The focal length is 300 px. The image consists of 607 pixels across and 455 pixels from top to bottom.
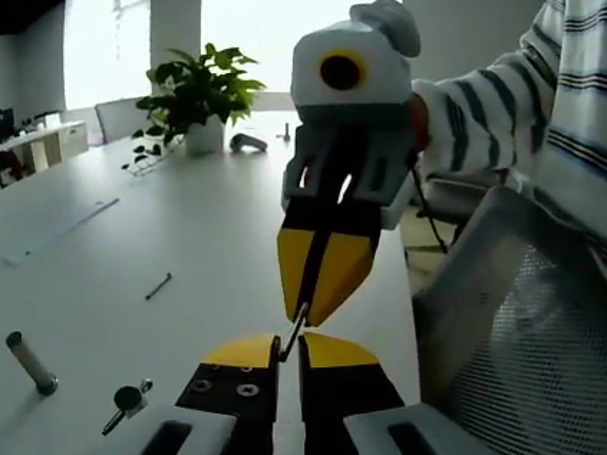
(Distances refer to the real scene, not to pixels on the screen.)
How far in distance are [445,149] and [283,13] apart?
8.513 ft

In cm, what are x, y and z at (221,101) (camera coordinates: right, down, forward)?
(-24.2, -37.4, 82.8)

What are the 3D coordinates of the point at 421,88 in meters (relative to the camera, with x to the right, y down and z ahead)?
(0.099, -0.113, 0.220)

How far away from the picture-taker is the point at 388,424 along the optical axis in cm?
5.7

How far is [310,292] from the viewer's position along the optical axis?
5.78 inches

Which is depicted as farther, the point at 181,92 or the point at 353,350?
the point at 181,92

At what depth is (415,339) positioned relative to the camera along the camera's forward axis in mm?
279

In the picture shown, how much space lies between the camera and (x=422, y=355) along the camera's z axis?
0.286 metres

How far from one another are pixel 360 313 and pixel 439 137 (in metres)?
0.195

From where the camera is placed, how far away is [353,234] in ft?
0.493

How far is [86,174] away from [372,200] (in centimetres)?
91.2

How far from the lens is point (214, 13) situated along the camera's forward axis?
2206 millimetres

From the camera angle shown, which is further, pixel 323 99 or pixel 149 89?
pixel 149 89

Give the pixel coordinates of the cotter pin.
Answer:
[294,332]

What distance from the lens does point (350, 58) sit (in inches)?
5.73

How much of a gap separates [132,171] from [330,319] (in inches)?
28.58

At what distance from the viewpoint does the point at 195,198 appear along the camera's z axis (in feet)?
1.915

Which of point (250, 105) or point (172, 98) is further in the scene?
point (250, 105)
